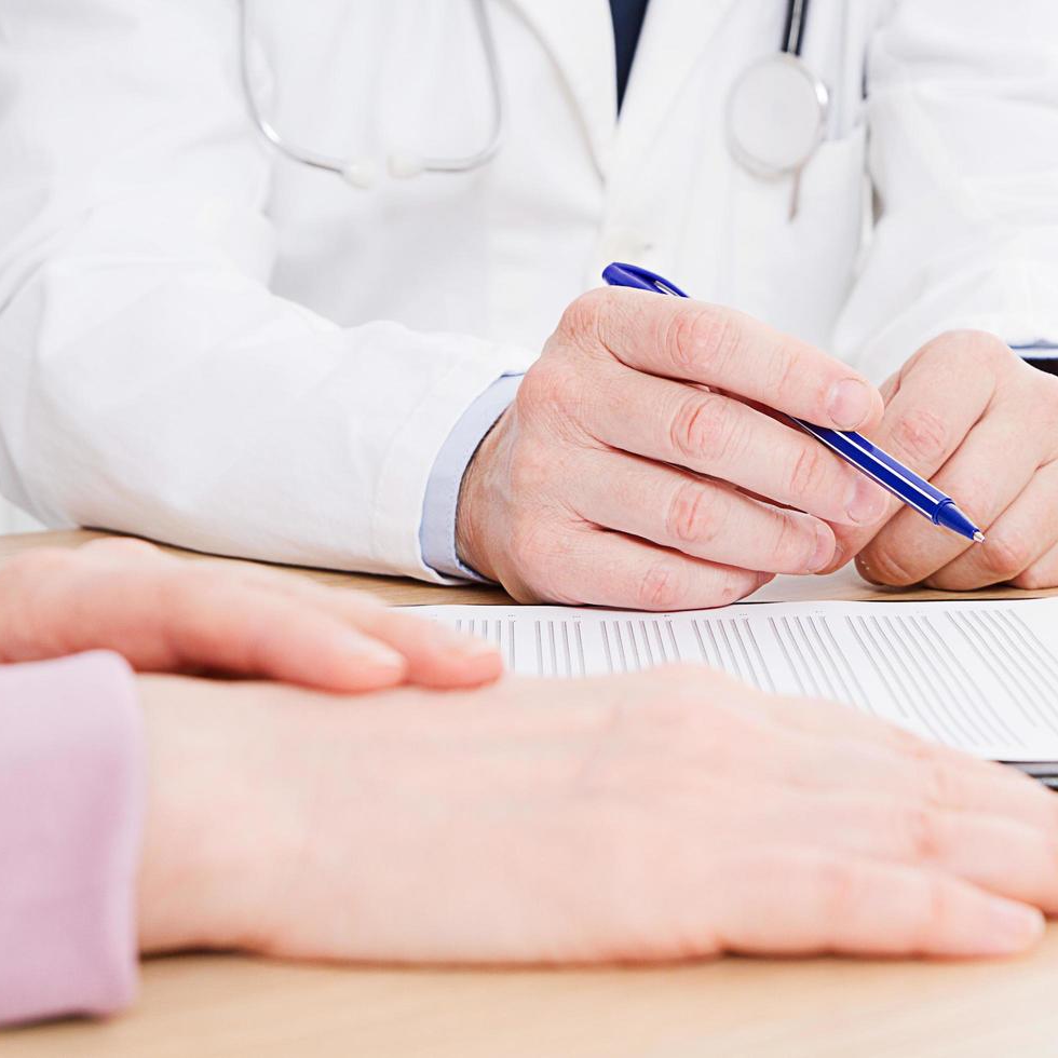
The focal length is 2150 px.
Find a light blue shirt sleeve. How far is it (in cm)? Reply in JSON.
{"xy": [453, 477], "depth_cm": 71.7}
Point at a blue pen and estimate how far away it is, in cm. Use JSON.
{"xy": [841, 439], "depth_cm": 64.8}
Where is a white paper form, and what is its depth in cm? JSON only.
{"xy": [920, 672], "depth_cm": 60.8}
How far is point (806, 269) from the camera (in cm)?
103.6
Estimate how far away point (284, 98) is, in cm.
92.1
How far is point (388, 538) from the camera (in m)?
0.711
